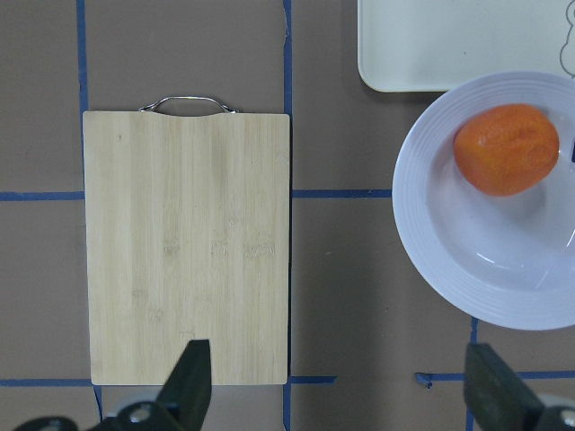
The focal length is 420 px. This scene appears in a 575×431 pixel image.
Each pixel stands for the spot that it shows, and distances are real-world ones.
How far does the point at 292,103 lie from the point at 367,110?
3.65 inches

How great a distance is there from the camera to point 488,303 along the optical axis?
0.447 meters

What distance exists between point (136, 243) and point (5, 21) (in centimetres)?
30.4

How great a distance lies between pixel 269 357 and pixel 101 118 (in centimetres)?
36.0

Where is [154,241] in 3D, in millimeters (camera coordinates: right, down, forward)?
(-169, 32, 511)

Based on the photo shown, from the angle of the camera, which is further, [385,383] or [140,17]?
[385,383]

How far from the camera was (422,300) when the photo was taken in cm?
53.4

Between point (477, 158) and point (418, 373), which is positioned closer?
point (477, 158)

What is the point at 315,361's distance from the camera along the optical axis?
0.541 m

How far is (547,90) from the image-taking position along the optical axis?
0.409 m

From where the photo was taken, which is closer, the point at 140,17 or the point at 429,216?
the point at 429,216

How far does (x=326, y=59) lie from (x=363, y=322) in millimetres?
332

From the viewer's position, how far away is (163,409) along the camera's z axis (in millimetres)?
110

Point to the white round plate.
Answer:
(432,243)

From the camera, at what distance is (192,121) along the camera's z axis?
49.8cm

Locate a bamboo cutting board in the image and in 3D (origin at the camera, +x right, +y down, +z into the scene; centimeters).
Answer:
[189, 243], at (-12.6, 3.6, 51.2)

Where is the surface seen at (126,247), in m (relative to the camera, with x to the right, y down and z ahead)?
(-0.203, 0.040, 0.511)

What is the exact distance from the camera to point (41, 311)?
0.526 m

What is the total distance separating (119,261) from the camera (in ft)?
1.682
